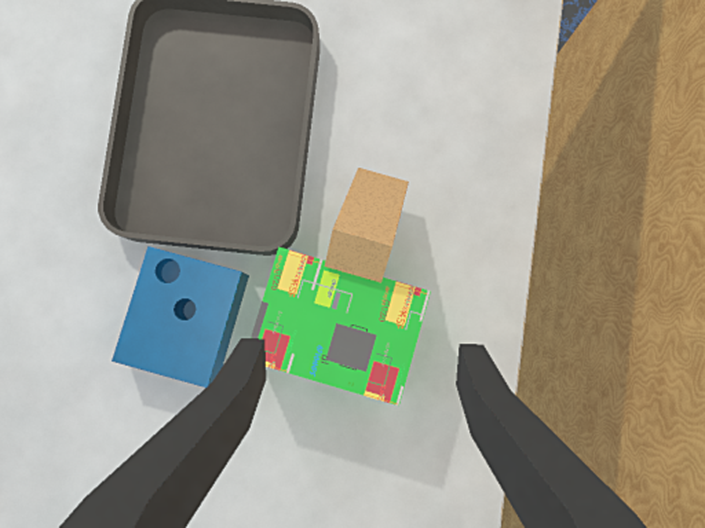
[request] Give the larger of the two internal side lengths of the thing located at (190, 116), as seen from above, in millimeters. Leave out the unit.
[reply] 218
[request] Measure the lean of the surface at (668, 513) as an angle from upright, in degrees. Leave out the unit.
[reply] 0
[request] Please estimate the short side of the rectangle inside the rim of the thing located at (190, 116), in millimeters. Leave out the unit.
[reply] 162
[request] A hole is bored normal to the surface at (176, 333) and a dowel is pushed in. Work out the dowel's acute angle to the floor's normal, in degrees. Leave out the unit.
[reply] 0
